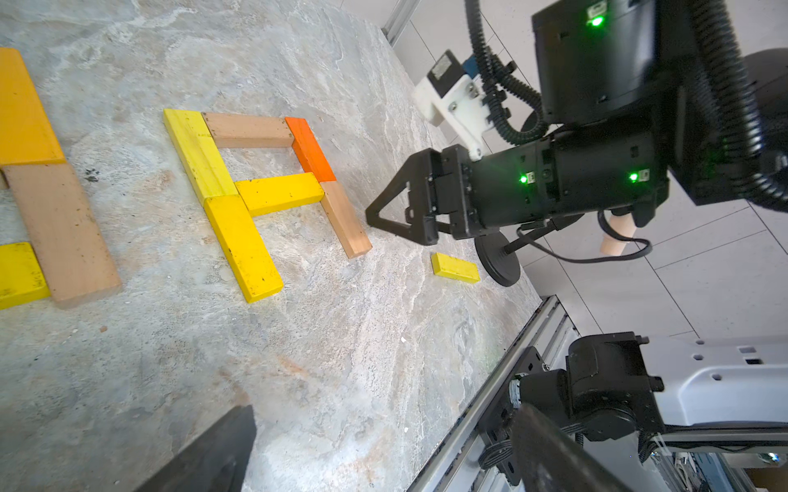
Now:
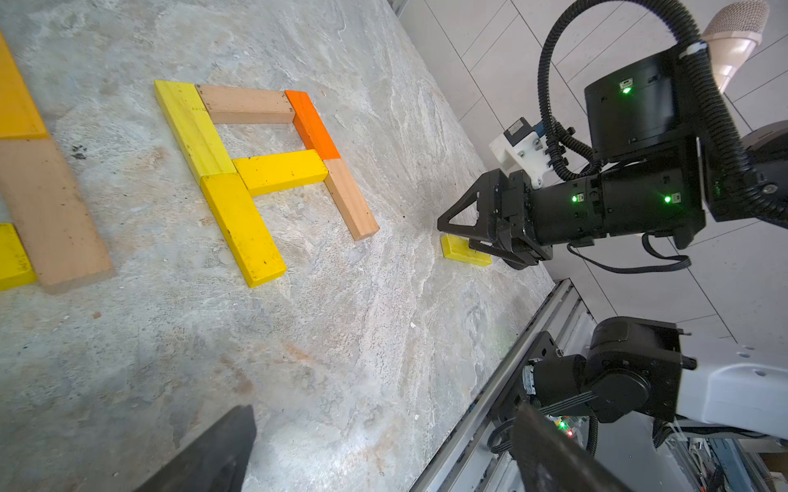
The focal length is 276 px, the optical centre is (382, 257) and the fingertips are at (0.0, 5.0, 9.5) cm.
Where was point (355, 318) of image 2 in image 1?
[347, 333]
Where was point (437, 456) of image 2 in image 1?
[426, 468]
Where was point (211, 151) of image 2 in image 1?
[215, 174]
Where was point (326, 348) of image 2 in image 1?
[319, 361]
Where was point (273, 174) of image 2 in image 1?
[272, 196]
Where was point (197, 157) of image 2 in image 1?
[202, 180]
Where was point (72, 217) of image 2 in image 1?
[85, 236]
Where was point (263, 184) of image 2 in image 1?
[263, 205]
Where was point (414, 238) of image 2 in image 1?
[405, 256]
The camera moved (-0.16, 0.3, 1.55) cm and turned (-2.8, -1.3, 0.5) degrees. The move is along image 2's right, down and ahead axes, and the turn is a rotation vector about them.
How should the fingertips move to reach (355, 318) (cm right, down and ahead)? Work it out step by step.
Same point in image 1: (347, 333)
Lens distortion: small
Without the rotation = (347, 333) rotated by (2.8, 1.3, -0.5) degrees = (354, 319)
Parallax in x = 354 − 355 = -1 px, too small to triangulate
Estimated depth ≈ 25.8 cm
Right of the camera ≈ -2.6 cm
Down from the camera ≈ 5.4 cm
Offset = (right, down, depth) − fingertips = (-2.6, 5.4, 25.8) − (0.0, 5.0, 9.5) = (-2.6, 0.4, 16.3) cm
Between the fingers? no
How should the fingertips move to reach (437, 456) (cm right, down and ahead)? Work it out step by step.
Same point in image 1: (426, 468)
Lens distortion: small
Without the rotation = (426, 468) rotated by (2.8, 1.3, -0.5) degrees = (433, 448)
Parallax in y = 448 − 456 = -8 px, too small to triangulate
Estimated depth ≈ 25.6 cm
Right of the camera ≈ 5.1 cm
Down from the camera ≈ 17.3 cm
Offset = (right, down, depth) − fingertips = (5.1, 17.3, 25.6) − (0.0, 5.0, 9.5) = (5.1, 12.3, 16.1) cm
Between the fingers? no
